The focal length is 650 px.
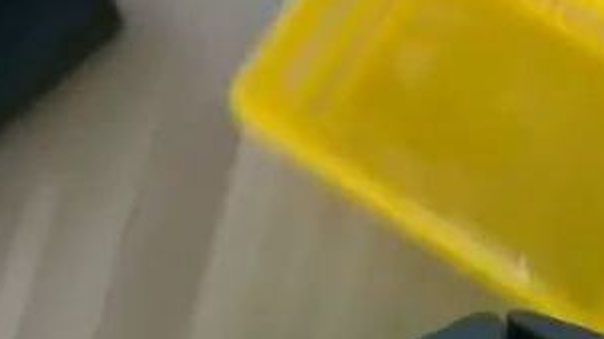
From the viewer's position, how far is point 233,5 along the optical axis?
0.343 meters

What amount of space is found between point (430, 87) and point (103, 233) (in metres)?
0.168

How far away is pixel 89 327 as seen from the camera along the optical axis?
0.319 metres

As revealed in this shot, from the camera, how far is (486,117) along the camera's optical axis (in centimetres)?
30.6

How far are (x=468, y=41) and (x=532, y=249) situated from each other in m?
0.107

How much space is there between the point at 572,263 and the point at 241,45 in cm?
19.2

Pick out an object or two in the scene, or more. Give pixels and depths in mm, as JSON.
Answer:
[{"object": "yellow basket", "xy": [538, 105], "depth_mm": 303}]

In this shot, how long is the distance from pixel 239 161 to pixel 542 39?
15.9cm

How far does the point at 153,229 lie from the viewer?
1.065 ft

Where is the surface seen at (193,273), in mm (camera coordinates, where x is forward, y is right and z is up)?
(318, -49, -49)

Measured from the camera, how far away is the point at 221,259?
0.318 m

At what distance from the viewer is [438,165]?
11.97 inches

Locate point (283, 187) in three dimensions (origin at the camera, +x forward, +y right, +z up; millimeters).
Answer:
(321, -7, -9)

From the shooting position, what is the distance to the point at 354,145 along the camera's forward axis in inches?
12.26

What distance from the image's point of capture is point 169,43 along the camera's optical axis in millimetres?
342
